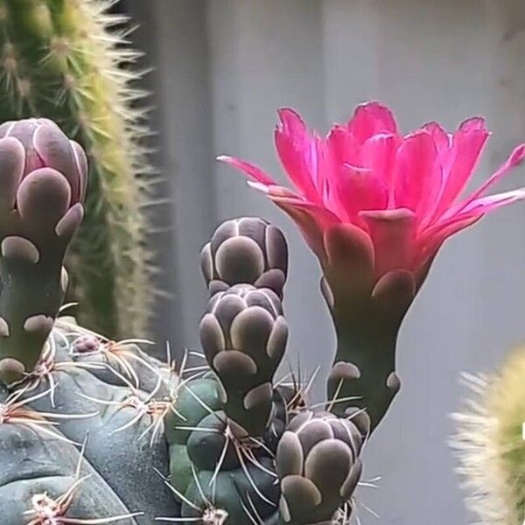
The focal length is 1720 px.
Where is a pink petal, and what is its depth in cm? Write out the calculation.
Pixel: (462, 160)
Endpoints: (437, 216), (479, 117)
Apparent span = √((479 - 437)² + (216 - 117)²) = 108 px
Physical span ≈ 1.6 cm
Distance = focal length × physical span / apparent span = 1720 × 1.6 / 108 = 25.5 cm
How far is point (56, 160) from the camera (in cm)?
24.8
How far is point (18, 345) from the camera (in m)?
0.26
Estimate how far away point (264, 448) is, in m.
0.26
